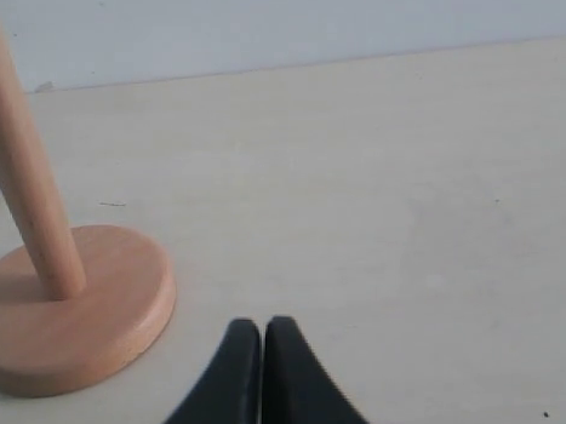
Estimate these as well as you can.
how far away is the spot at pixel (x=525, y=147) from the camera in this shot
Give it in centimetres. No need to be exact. 50
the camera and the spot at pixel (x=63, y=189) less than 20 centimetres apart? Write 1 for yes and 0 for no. 0
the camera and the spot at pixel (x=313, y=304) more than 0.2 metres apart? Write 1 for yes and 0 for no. 1
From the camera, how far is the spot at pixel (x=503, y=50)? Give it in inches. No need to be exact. 26
